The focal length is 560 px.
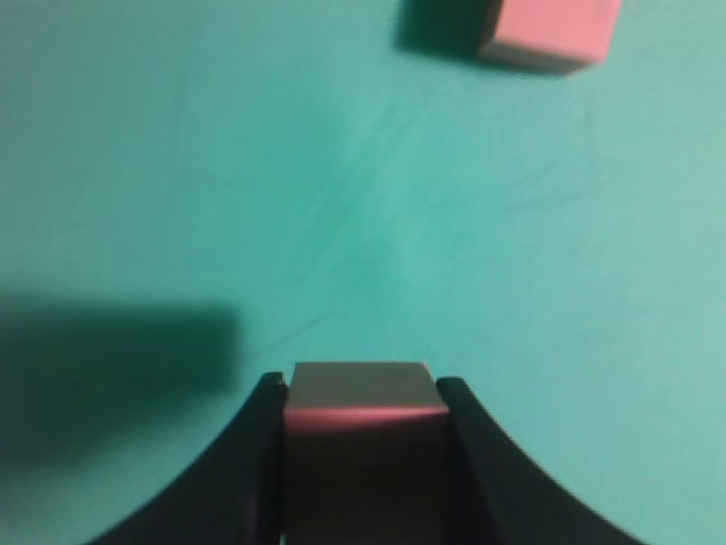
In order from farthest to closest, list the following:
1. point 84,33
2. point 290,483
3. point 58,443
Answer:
point 58,443 → point 84,33 → point 290,483

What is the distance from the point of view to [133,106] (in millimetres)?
177

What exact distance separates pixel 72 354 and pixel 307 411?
0.13 meters

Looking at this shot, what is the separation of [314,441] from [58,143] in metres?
0.14

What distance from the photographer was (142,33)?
0.572ft

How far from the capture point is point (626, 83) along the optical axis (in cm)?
17.7

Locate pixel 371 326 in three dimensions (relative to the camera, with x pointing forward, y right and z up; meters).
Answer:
(0.188, 0.002, -0.025)

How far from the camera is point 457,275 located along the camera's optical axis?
0.610 feet

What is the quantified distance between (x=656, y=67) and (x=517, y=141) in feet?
0.16

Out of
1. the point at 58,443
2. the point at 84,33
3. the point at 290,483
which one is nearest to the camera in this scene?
the point at 290,483

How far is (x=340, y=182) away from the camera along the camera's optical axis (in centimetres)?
18.0

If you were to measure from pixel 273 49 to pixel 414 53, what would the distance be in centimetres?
4.4

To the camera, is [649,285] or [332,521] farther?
[649,285]

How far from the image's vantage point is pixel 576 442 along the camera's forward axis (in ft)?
0.64

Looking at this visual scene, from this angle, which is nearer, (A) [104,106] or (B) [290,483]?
(B) [290,483]

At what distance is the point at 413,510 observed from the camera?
99 millimetres

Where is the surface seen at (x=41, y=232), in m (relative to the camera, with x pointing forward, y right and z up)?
(0.184, -0.106, 0.007)

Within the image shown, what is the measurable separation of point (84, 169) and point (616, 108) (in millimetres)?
171

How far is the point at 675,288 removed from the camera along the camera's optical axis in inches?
7.37

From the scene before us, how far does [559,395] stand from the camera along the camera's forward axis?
7.60 inches

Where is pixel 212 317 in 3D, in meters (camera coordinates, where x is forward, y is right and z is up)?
(0.188, -0.051, -0.022)

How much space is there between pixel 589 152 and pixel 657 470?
11.5cm

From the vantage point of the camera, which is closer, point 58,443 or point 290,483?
point 290,483
